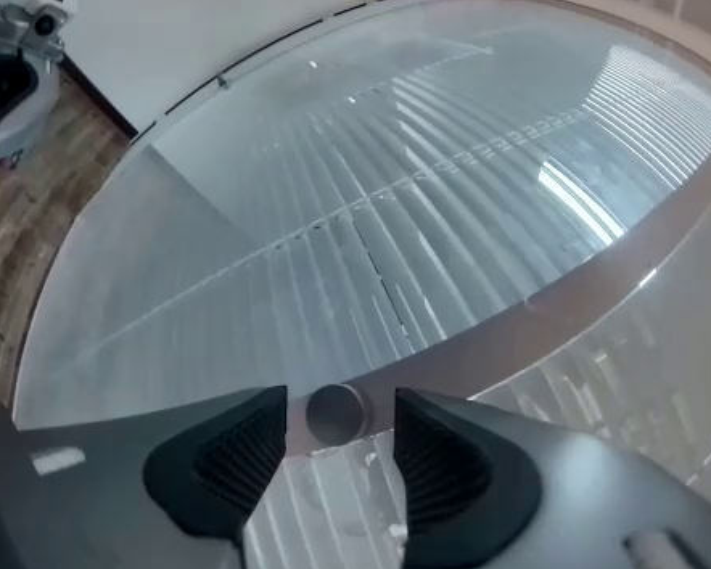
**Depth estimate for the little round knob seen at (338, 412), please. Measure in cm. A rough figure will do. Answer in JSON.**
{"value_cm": 11}

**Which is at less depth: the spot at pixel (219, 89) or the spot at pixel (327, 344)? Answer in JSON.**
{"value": "spot at pixel (327, 344)"}

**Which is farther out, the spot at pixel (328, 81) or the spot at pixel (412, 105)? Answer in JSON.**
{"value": "spot at pixel (328, 81)"}

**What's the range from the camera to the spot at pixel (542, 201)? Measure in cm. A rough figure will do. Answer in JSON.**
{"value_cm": 16}

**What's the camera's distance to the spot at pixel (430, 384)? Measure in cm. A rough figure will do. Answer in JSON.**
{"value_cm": 12}

